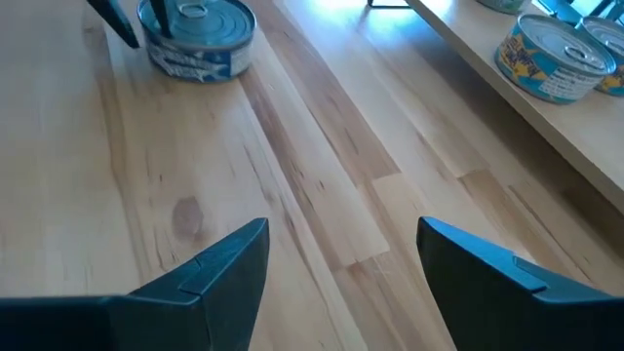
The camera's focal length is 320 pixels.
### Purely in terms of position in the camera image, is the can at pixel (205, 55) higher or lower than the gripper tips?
Higher

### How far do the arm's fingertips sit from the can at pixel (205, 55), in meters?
~0.188 meters

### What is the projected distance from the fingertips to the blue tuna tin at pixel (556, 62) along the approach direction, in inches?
~6.5 inches

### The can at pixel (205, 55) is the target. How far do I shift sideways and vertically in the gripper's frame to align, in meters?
0.094 meters left, then 0.057 meters up

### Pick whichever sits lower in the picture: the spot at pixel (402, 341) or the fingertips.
The spot at pixel (402, 341)

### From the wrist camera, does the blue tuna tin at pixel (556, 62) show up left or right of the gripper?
Right

